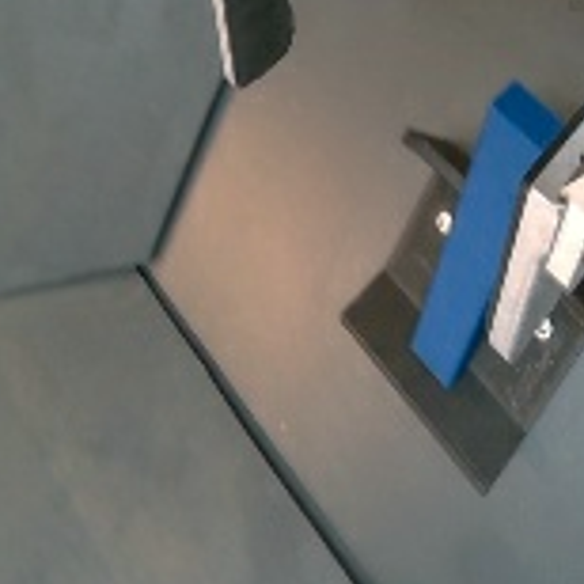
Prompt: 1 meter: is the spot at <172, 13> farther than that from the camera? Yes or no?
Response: no

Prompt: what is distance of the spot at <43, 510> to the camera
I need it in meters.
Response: 0.452

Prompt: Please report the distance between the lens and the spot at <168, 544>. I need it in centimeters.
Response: 43.7

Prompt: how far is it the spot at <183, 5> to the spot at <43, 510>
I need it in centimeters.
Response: 29.5

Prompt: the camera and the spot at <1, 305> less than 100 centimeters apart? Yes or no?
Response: yes

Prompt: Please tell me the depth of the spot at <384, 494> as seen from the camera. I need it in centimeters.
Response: 41.0

